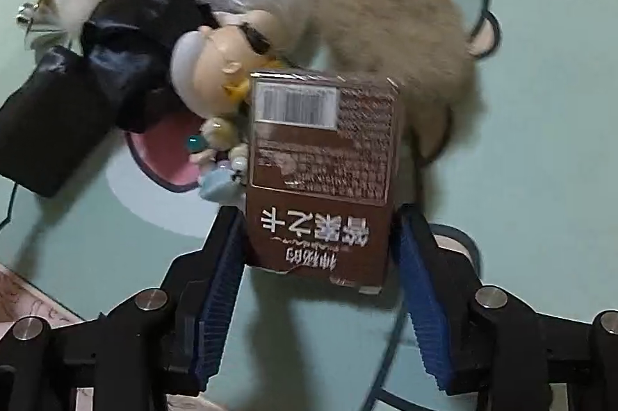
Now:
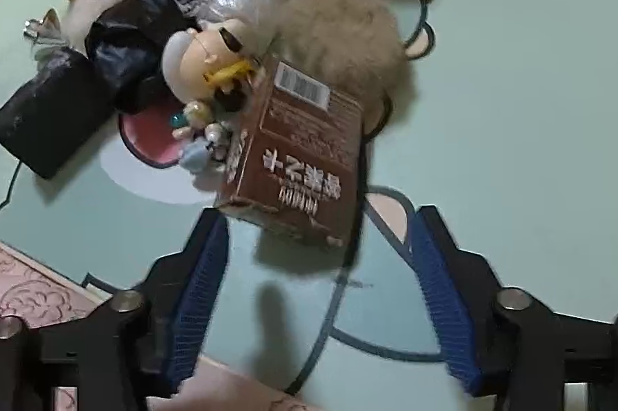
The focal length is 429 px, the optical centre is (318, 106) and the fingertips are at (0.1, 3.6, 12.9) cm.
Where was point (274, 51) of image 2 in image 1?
[308, 46]
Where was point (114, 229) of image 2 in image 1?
[124, 260]
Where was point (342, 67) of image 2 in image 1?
[401, 85]
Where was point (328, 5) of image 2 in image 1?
out of view
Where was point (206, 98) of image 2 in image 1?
[229, 114]
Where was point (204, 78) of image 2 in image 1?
[225, 91]
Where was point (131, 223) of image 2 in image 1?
[143, 254]
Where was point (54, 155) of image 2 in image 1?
[53, 173]
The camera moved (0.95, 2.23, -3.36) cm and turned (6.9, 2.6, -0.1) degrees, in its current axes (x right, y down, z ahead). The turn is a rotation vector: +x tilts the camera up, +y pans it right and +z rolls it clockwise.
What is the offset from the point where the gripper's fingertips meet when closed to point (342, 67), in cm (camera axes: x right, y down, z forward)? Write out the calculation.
In image 1: (401, 85)
Lens distortion: small
Without the rotation = (401, 85) rotated by (-6.9, -2.6, 0.1) degrees = (381, 137)
Parallax in y = 137 - 67 = 70 px
Pixels from centre = 137 - 106 = 31 px
Depth = (focal length · move down - pixels from centre · move ahead) / parallax = (429 · 2.23 - 31 · (-3.36)) / 70 = (956.67 - (-104.16)) / 70 = 1060.83 / 70 = 15.2 cm
Right of the camera = (x - centre x) · depth / focal length = (342 - 318) · 15.2 / 429 = 0.9 cm
Down from the camera = (y - centre y) · depth / focal length = (67 - 106) · 15.2 / 429 = -1.4 cm
From the fingertips = (right, down, depth) - fingertips = (0.9, -1.4, 15.2) - (0.1, 3.6, 12.9) = (0.8, -5.0, 2.3) cm
Between the fingers? no
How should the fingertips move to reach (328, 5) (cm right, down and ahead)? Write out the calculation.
In image 1: out of view, so can't triangulate
Depth ≈ 17.3 cm
Right of the camera = (x - centre x) · depth / focal length = (328 - 318) · 17.3 / 429 = 0.4 cm
Down from the camera = (y - centre y) · depth / focal length = (5 - 106) · 17.3 / 429 = -4.1 cm
From the fingertips = (right, down, depth) - fingertips = (0.4, -4.1, 17.3) - (0.1, 3.6, 12.9) = (0.3, -7.7, 4.4) cm
Between the fingers? no
